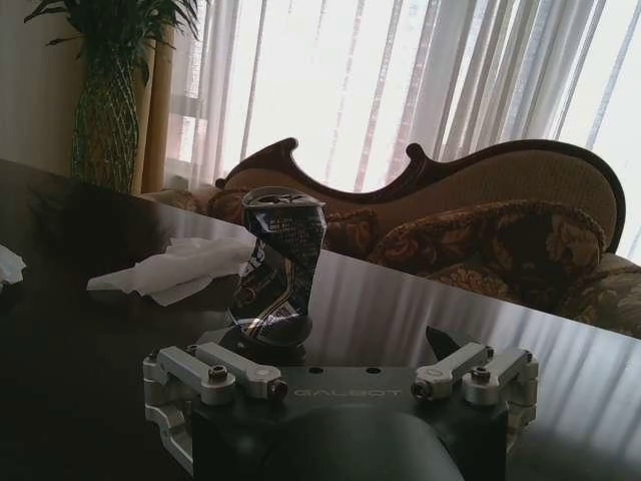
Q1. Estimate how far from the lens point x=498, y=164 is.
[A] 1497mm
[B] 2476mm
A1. [A] 1497mm

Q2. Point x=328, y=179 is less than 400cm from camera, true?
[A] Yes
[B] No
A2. [A] Yes

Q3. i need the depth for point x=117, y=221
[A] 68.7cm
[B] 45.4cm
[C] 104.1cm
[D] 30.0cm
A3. [B] 45.4cm

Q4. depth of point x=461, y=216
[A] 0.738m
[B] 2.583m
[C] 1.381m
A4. [C] 1.381m

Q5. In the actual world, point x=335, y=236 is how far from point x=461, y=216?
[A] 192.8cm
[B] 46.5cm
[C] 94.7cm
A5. [B] 46.5cm

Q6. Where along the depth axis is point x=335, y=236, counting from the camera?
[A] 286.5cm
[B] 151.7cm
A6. [B] 151.7cm

